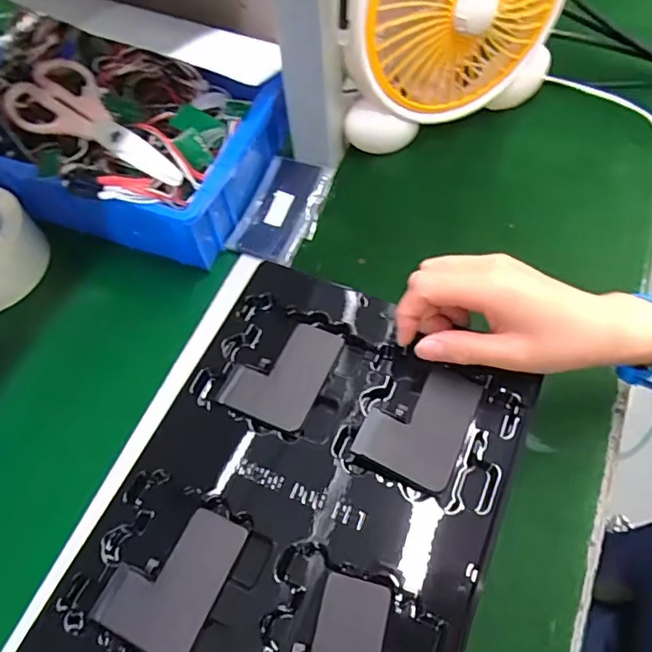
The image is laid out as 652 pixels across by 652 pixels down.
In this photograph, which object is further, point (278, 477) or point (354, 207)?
point (354, 207)

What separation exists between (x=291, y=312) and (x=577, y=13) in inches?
17.47

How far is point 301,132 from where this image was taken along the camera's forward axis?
0.50 metres

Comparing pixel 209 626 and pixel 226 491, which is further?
pixel 226 491

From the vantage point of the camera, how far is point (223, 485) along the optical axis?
328mm

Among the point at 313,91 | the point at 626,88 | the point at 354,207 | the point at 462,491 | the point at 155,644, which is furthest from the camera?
the point at 626,88

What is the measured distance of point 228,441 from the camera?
0.34 meters

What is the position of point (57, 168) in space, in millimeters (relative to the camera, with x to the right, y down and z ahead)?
(-222, -130, 452)

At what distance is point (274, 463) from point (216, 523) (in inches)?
1.88

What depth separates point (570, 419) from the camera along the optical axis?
1.316 feet

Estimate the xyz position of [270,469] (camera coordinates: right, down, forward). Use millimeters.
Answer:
(-33, 86, 329)

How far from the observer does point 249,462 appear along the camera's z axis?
0.33 meters

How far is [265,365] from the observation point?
1.216ft

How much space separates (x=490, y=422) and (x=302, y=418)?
0.12 m

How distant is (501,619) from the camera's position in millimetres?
345

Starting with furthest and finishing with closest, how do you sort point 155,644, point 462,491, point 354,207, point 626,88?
1. point 626,88
2. point 354,207
3. point 462,491
4. point 155,644

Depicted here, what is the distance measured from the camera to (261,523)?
318mm

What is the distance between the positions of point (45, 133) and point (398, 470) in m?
0.41

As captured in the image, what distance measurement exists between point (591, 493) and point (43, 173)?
48.8 cm

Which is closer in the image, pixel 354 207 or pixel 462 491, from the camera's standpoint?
pixel 462 491

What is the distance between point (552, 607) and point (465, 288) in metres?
0.21

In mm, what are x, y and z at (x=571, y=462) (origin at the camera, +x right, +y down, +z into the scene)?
(176, 98, 392)

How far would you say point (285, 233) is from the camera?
0.50 meters
